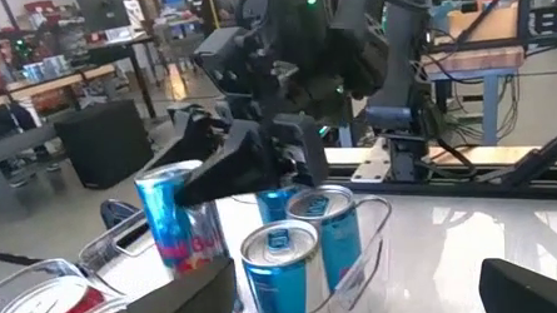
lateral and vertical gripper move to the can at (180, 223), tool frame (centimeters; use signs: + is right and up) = [-12.0, -5.9]
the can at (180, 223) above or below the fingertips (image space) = above
